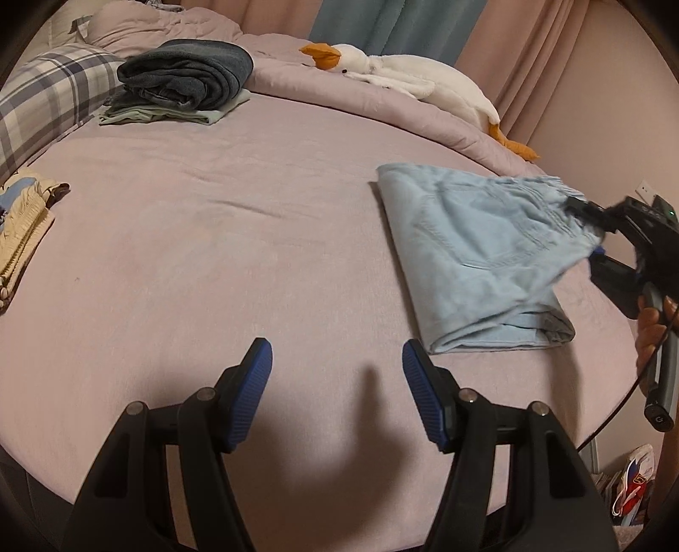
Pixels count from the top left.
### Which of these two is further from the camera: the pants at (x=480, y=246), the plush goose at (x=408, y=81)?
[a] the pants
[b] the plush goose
b

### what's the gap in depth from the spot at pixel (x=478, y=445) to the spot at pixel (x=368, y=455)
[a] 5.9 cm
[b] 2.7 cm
a

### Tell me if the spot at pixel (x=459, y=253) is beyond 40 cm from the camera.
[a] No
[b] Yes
a

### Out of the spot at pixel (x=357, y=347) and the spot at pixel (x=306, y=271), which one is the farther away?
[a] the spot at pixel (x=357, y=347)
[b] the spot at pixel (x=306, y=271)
b

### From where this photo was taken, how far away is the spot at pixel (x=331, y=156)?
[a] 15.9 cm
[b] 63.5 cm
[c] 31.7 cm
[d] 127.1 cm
c

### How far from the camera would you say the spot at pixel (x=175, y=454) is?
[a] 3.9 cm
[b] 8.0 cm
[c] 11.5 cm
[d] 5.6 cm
b

